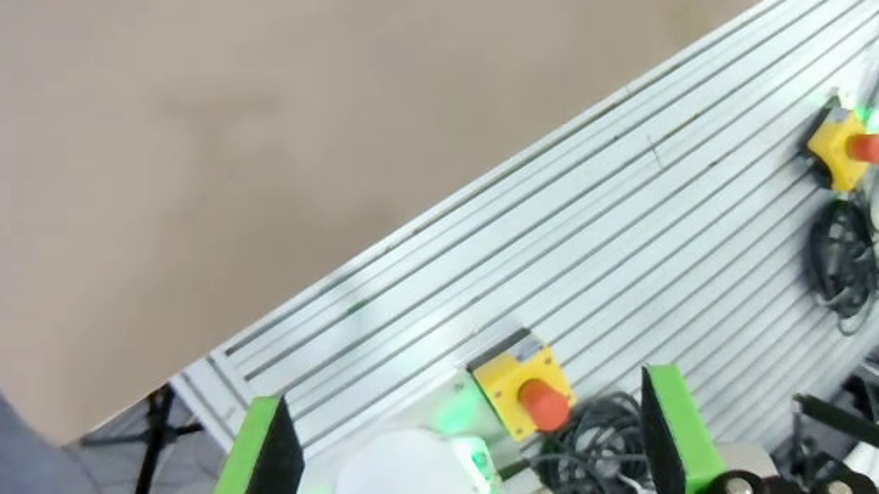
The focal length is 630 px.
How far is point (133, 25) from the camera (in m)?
0.35
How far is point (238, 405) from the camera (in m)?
0.56
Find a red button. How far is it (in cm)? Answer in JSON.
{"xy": [548, 407], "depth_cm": 54.5}
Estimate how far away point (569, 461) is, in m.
0.65
